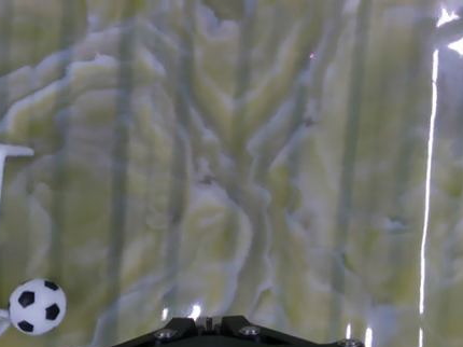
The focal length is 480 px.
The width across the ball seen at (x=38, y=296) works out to 34mm.
